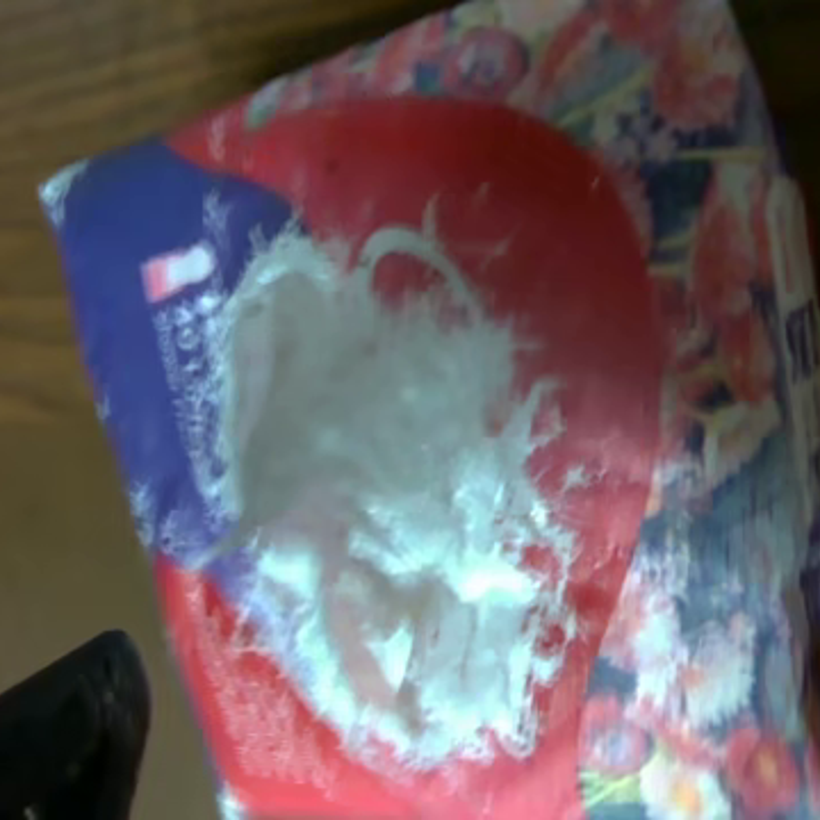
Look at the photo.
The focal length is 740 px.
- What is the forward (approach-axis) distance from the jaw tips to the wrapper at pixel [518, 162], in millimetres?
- About 28 millimetres along the axis.
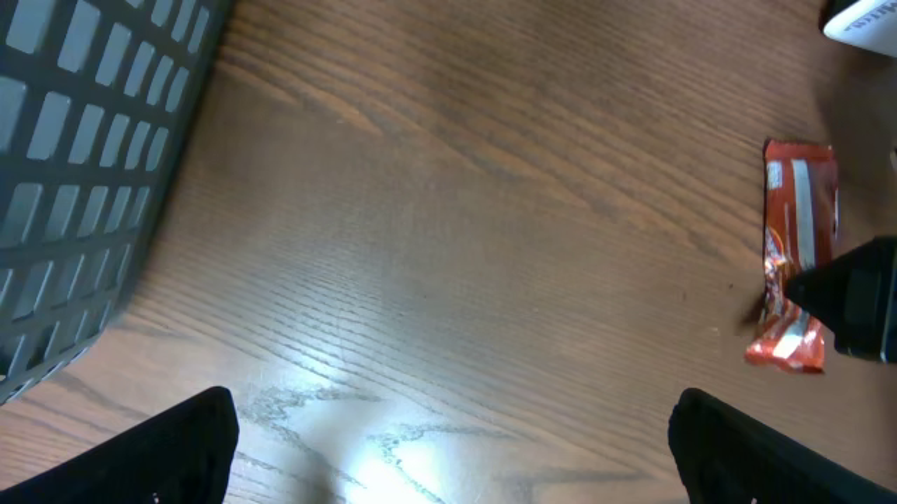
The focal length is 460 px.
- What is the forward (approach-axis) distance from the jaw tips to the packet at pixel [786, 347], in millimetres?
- About 207 millimetres along the axis.
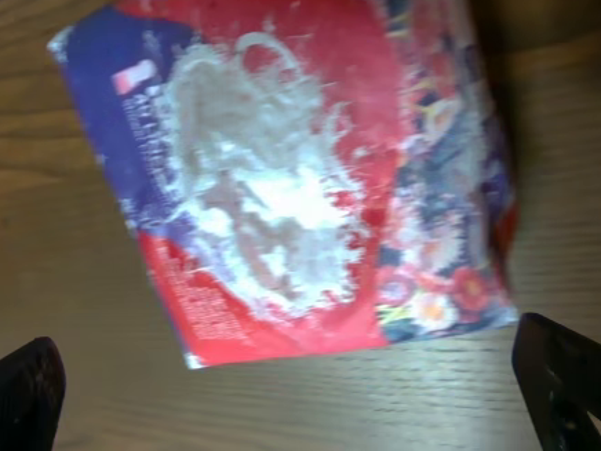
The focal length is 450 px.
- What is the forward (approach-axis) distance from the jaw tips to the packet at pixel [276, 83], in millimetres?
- About 48 millimetres along the axis.
